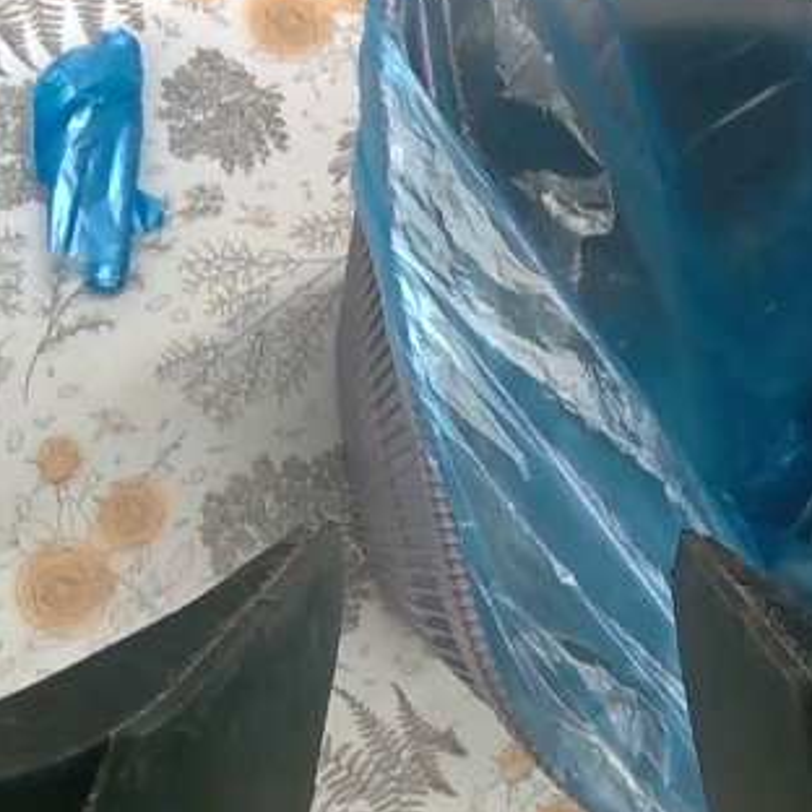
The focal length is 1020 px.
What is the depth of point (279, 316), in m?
0.483
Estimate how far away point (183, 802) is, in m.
0.080
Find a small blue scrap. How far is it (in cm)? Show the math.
Pixel: (87, 94)
Endpoints: (78, 47), (113, 292)
Apparent size = √((113 - 78)² + (292 - 47)²) = 247 px
True size ≈ 10.6 cm
Distance from the camera = focal length × true size / apparent size = 1020 × 10.6 / 247 = 43.8 cm
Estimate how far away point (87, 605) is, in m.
0.445
